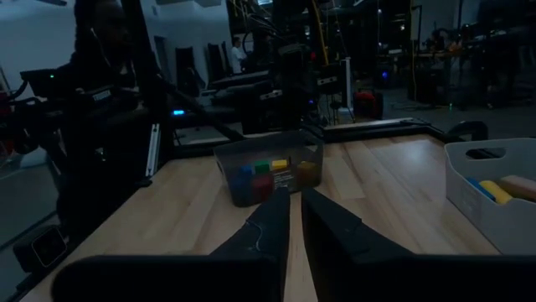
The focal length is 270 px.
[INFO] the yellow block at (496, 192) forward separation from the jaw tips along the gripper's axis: 228 millimetres
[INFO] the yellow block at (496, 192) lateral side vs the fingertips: Right
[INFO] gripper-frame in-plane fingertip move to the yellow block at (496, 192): 296 millimetres right, 125 millimetres down
